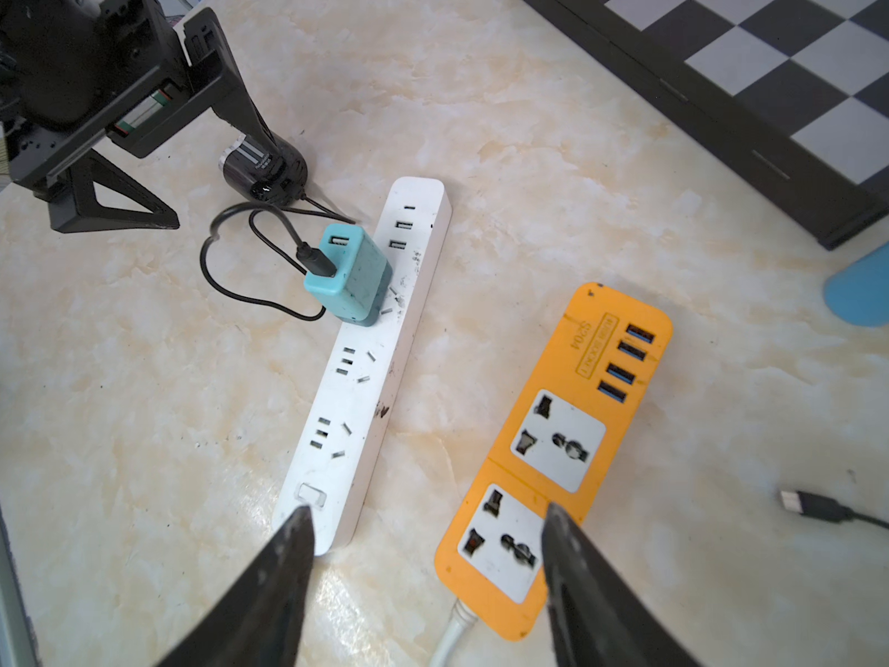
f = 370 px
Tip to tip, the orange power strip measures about 159 millimetres.
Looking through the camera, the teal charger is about 196 millimetres away.
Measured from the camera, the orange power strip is 177 millimetres away.
